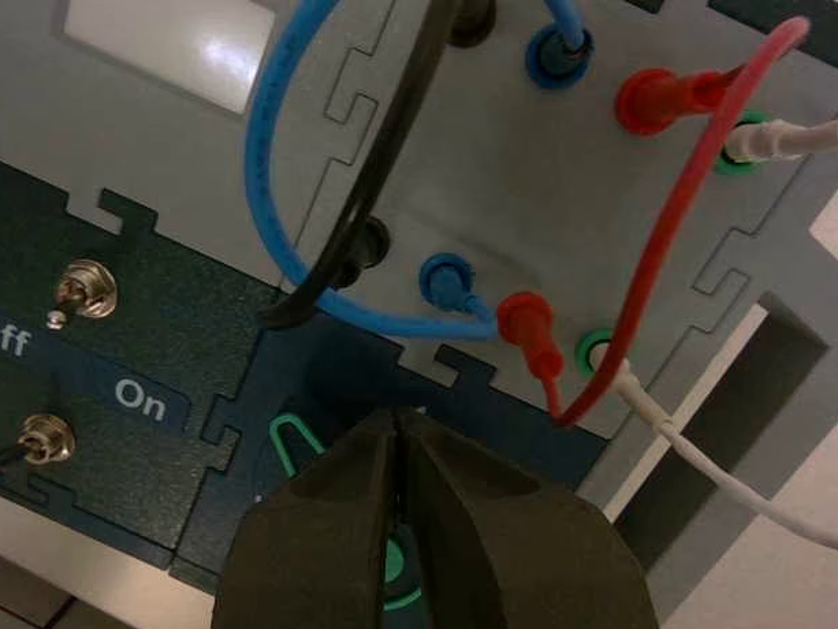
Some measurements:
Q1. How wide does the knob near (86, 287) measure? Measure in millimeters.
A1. 16mm

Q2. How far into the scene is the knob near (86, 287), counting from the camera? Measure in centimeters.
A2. It's 15.8cm away.

